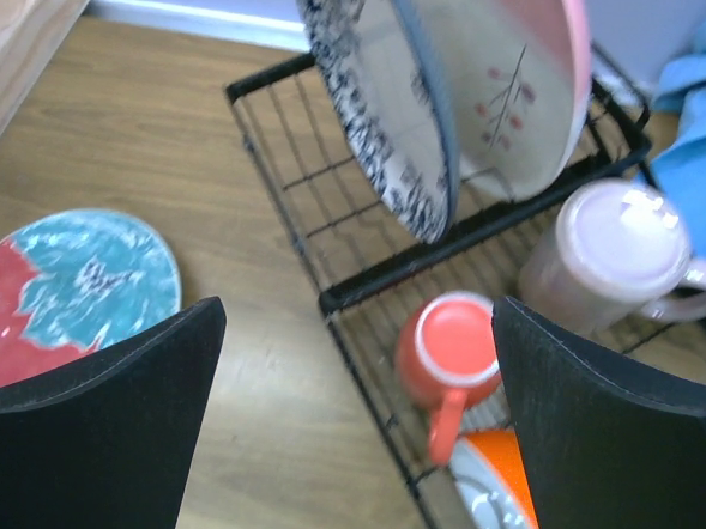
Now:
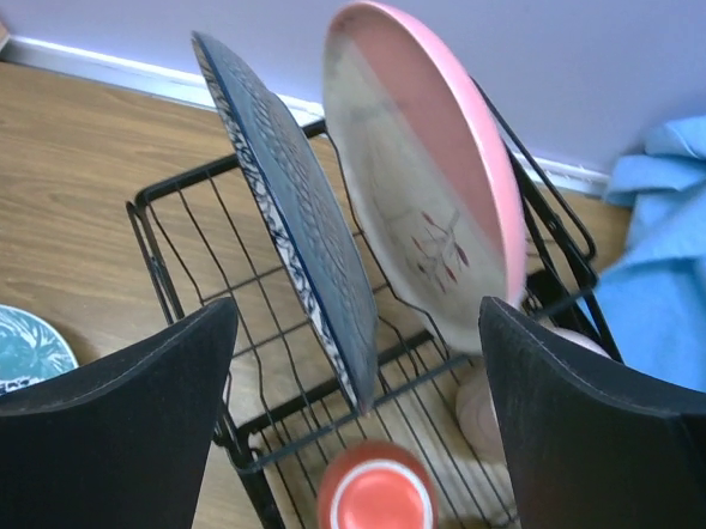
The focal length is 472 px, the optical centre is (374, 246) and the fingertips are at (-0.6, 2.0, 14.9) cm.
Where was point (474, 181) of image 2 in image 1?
[543, 0]
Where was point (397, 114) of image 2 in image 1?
out of view
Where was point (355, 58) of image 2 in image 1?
out of view
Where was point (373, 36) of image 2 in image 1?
out of view
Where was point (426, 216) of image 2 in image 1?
[492, 71]
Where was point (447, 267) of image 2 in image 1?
[512, 117]
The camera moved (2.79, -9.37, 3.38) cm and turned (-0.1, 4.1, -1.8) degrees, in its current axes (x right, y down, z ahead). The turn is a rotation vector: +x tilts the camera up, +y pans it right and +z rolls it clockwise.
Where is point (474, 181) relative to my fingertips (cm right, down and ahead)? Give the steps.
Same point in image 1: (543, 0)
Lens distortion: small
Without the rotation = (543, 0) rotated by (0.1, -4.1, 1.8) degrees = (513, 9)
Disparity in y = 9 - 181 = -172 px
Pixels from centre = 9 - 246 = -237 px
Depth = (focal length * move down - pixels from centre * move ahead) / disparity = (472 * (-9.37) - (-237) * 3.38) / (-172) = (-4422.64 - (-801.06)) / (-172) = -3621.58 / (-172) = 21.1 cm
Right of the camera = (x - centre x) * depth / focal length = (474 - 374) * 21.1 / 472 = 4.5 cm
Down from the camera = (y - centre y) * depth / focal length = (181 - 246) * 21.1 / 472 = -2.9 cm
Offset = (right, down, depth) - fingertips = (4.5, -2.9, 21.1) - (-0.6, 2.0, 14.9) = (5.1, -4.9, 6.2) cm
Between the fingers? no
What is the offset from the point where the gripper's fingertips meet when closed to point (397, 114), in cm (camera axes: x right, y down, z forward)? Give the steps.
Same point in image 1: out of view, so can't triangulate
Depth: about 25.4 cm
Right of the camera = (x - centre x) * depth / focal length = (397 - 374) * 25.4 / 472 = 1.2 cm
Down from the camera = (y - centre y) * depth / focal length = (114 - 246) * 25.4 / 472 = -7.1 cm
Offset = (right, down, depth) - fingertips = (1.2, -7.1, 25.4) - (-0.6, 2.0, 14.9) = (1.8, -9.1, 10.5) cm
Between the fingers? no
